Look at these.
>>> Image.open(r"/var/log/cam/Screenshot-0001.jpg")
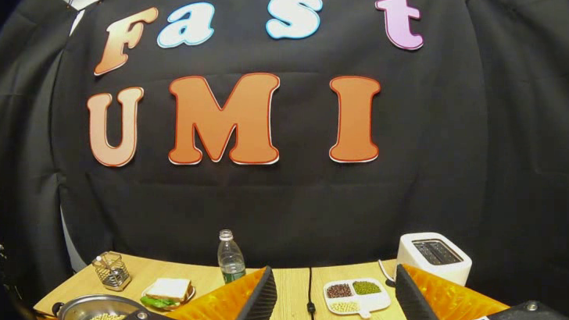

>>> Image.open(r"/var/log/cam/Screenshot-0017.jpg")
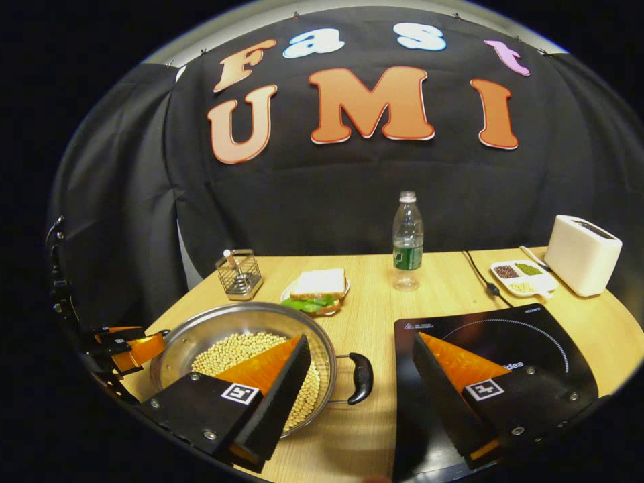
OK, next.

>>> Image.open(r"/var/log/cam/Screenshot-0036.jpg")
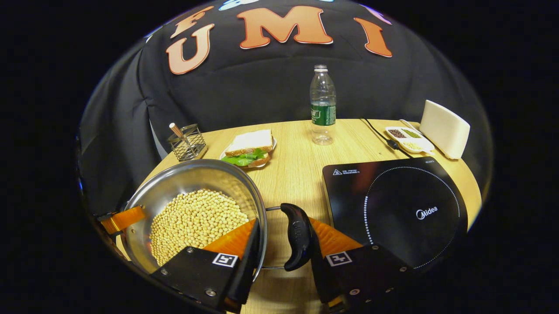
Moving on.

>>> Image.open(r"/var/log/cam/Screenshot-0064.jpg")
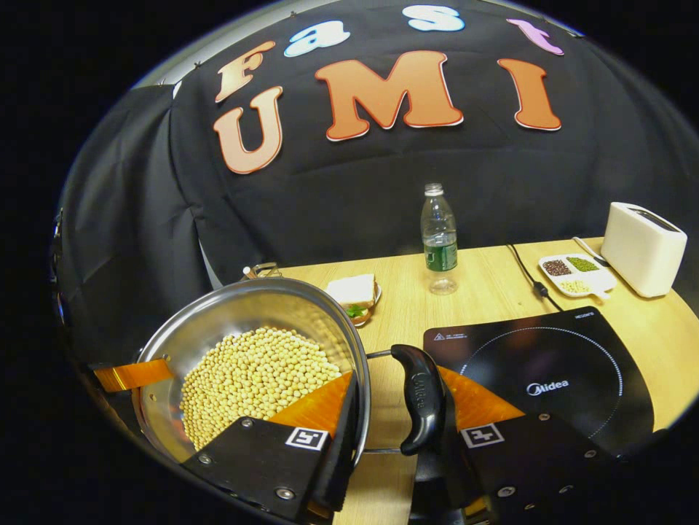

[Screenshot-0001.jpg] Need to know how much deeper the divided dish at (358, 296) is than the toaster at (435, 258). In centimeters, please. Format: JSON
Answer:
{"answer_cm": 11.0}
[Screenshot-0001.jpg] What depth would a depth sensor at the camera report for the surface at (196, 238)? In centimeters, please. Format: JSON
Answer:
{"answer_cm": 78.5}
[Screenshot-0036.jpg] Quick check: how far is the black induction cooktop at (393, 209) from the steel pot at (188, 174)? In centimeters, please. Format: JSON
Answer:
{"answer_cm": 33.1}
